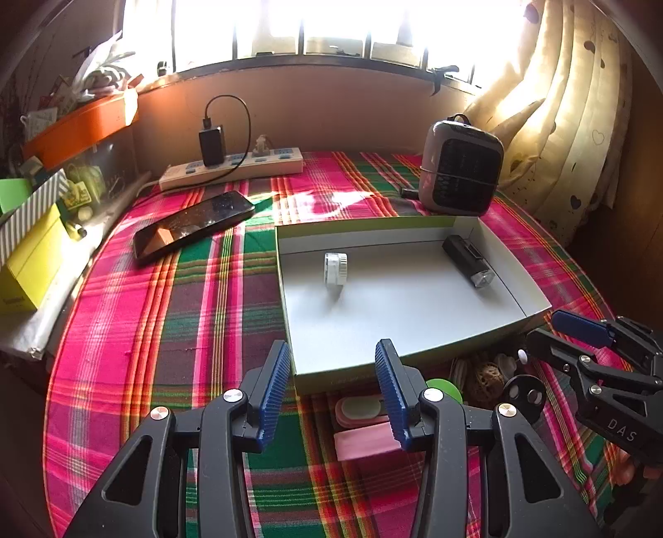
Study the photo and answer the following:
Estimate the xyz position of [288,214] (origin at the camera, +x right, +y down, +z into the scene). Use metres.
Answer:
(-0.053, -0.082, 0.303)

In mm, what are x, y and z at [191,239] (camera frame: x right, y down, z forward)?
(-159, -47, 258)

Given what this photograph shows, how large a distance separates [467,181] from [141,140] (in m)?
0.647

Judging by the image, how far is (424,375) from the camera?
0.170 metres

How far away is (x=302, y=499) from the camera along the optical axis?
0.359ft

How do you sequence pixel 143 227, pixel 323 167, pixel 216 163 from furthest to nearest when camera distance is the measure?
pixel 323 167
pixel 216 163
pixel 143 227

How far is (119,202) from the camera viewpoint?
1.140ft

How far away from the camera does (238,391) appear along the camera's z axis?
0.078 metres

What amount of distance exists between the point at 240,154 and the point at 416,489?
1.676 feet

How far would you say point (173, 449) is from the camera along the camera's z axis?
0.181 feet

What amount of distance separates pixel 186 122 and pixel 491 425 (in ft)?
2.084

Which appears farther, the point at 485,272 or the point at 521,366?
the point at 485,272

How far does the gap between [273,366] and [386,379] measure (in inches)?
1.78

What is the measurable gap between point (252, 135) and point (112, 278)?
0.407 meters

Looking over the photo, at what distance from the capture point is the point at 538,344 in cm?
12.0

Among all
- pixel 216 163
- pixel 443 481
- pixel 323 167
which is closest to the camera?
pixel 443 481

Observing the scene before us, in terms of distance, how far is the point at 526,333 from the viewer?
0.647 feet

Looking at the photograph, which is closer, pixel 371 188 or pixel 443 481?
pixel 443 481

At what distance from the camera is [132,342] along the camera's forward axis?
17.0 centimetres

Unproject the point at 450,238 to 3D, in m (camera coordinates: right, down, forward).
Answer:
(0.131, -0.048, 0.259)

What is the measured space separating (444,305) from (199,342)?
0.212 metres

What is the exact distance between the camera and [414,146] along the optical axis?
532 mm

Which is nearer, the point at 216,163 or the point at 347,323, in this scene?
the point at 347,323
